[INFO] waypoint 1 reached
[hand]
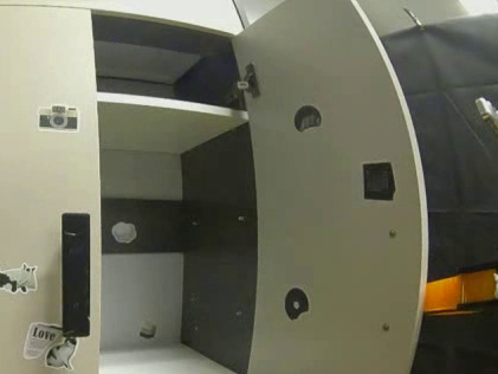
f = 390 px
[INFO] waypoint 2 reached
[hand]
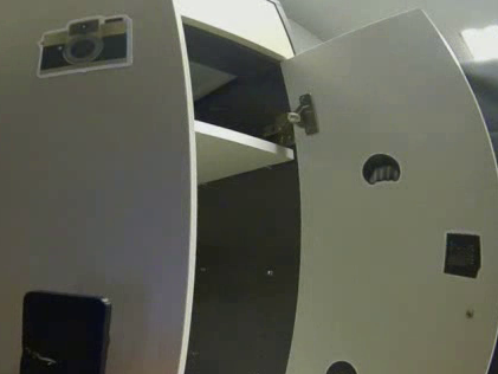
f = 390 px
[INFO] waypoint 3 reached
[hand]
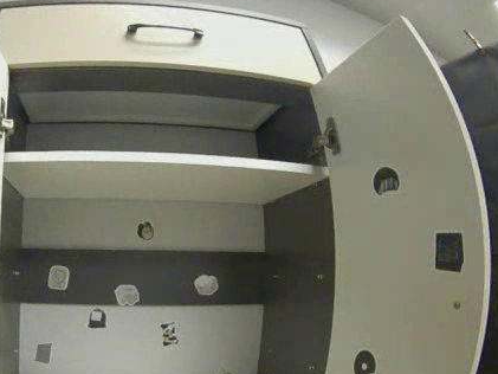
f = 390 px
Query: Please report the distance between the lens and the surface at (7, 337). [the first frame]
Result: Around 31.3 cm
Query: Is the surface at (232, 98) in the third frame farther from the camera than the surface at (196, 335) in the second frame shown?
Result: Yes
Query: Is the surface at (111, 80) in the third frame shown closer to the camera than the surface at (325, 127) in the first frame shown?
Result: No
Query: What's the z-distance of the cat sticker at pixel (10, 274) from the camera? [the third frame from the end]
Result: Around 32.7 cm
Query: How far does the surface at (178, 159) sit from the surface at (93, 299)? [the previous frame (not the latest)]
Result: Around 8.1 cm
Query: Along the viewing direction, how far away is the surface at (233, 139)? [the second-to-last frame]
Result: Around 45.3 cm
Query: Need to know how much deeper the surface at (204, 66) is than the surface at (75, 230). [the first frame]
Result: Around 33.9 cm
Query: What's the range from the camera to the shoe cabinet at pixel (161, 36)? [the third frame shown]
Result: Around 54.3 cm
